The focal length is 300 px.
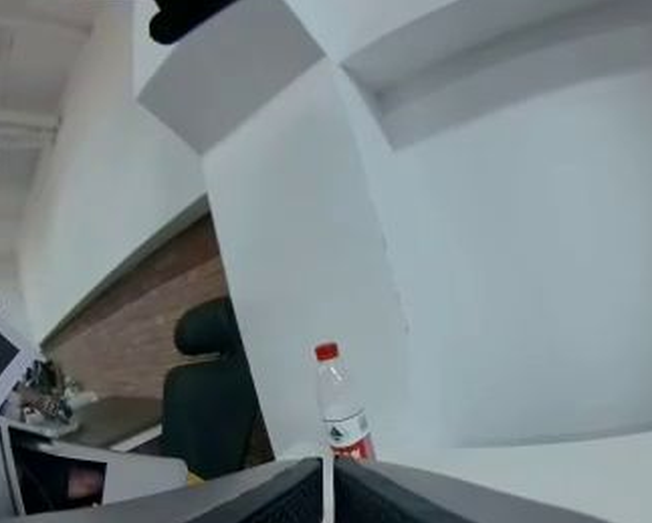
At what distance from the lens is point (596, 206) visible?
1.476 feet

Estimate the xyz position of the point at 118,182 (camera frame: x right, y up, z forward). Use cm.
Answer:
(-86.7, 35.3, 113.9)

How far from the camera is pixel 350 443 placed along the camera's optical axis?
0.358 metres

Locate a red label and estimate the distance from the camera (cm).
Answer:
(346, 423), 36.5 cm

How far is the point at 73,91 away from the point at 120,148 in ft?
3.757

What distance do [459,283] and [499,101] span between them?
1.215ft

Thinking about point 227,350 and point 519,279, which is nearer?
point 519,279

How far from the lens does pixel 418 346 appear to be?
48.1 centimetres

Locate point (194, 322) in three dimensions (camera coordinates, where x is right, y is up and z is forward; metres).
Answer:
(-0.438, -0.195, 0.954)

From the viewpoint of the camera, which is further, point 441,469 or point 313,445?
point 313,445

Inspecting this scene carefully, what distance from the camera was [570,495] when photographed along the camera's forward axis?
235 mm

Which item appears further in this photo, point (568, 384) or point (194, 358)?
point (194, 358)

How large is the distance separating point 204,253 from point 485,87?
955 millimetres

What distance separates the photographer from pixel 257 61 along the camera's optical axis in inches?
21.42

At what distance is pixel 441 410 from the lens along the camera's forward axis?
0.507 metres

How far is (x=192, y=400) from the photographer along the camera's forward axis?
2.807ft

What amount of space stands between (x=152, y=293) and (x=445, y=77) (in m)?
1.356

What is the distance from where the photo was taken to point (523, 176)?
51.8 cm
